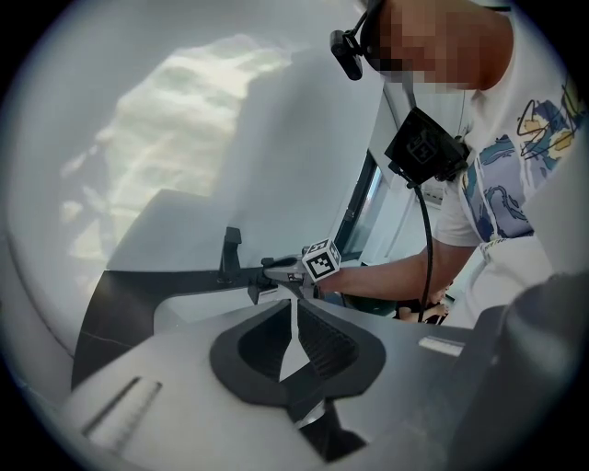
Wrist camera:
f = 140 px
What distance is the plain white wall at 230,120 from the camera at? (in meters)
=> About 0.304 m from the camera.
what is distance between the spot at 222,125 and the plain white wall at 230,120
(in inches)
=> Straight line: 1.1 in.
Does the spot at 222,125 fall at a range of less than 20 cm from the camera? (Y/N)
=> N
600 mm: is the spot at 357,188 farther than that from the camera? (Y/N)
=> Y
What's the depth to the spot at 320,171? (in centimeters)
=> Close to 58.6 cm.
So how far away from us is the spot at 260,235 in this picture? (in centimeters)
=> Depth: 53.4 cm.
